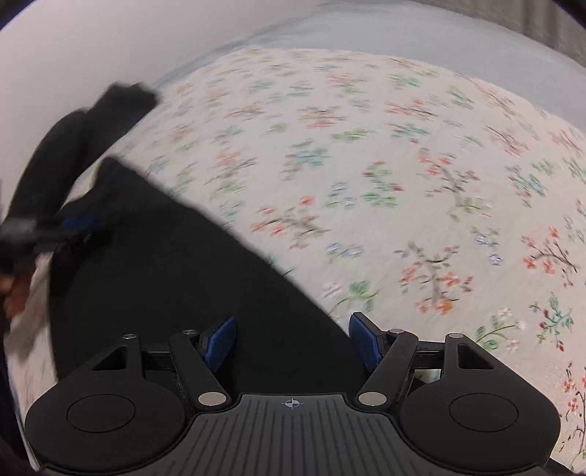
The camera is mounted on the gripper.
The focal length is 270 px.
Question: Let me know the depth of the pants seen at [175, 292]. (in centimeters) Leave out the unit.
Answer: 19.6

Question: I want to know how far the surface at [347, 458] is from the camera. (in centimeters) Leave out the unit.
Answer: 3.9

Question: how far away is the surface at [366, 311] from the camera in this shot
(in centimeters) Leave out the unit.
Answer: 16.4

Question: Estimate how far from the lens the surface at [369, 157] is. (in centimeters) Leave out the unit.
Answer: 22.9

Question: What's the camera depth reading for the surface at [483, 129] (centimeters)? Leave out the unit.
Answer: 21.9

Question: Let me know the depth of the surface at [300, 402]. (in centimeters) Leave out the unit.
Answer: 5.6

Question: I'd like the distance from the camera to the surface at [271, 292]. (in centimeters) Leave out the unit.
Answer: 16.7

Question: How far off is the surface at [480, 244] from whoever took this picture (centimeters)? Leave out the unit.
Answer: 16.5

